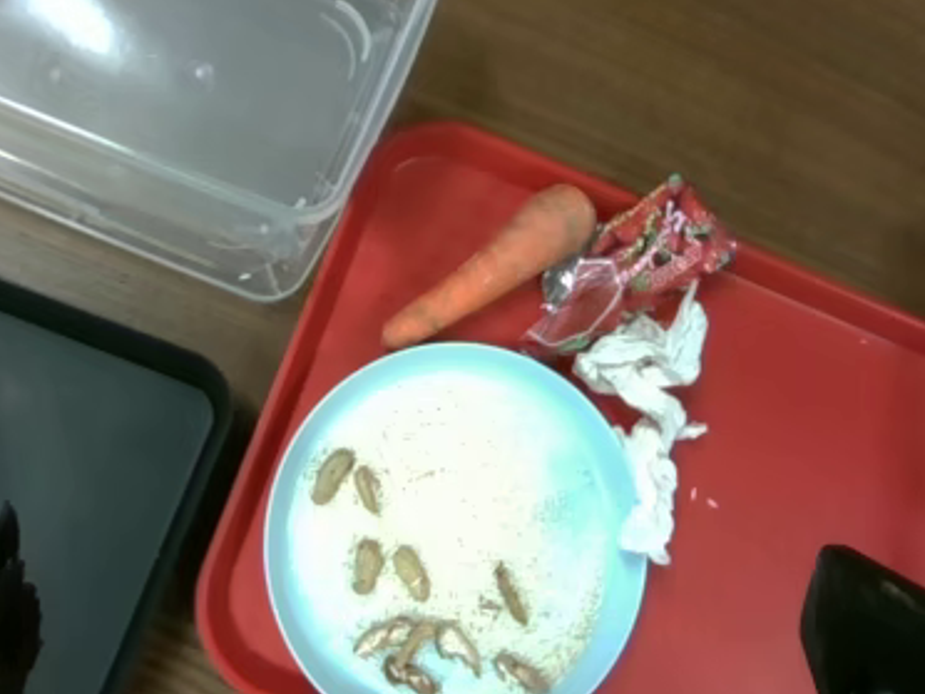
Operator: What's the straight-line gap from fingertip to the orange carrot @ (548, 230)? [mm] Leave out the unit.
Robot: 332
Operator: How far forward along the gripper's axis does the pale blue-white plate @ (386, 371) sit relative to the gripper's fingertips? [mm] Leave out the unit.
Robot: 267
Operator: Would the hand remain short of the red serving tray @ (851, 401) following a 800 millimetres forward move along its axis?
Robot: No
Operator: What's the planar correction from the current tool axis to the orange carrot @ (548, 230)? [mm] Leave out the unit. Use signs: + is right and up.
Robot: (66, -76)
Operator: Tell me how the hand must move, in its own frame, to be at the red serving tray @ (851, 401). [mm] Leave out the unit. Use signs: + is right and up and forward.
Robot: (248, -181, 319)
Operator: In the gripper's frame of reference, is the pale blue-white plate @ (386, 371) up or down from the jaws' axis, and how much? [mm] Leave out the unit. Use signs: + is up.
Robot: -131
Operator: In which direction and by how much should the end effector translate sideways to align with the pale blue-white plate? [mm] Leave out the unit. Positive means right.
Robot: -16
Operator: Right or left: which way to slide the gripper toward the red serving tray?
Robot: right
